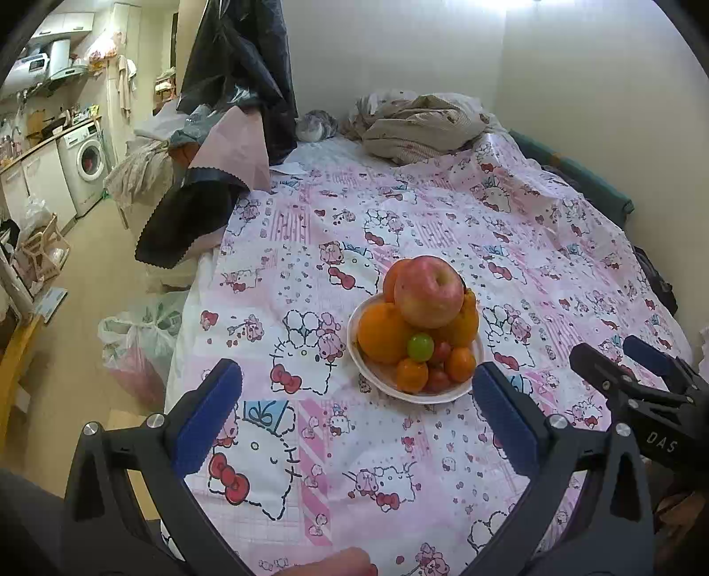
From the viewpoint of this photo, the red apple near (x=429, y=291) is twenty-eight centimetres away.
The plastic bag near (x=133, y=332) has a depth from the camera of fifty-six centimetres.
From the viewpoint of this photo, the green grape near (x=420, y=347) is thirty centimetres away.
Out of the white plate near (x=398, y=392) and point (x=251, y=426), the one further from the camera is the white plate near (x=398, y=392).
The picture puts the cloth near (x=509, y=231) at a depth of sixty-six centimetres.
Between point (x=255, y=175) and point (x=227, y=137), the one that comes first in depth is point (x=227, y=137).
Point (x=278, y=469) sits twenty-two centimetres from the camera.
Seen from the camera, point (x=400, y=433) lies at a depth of twenty-eight centimetres.
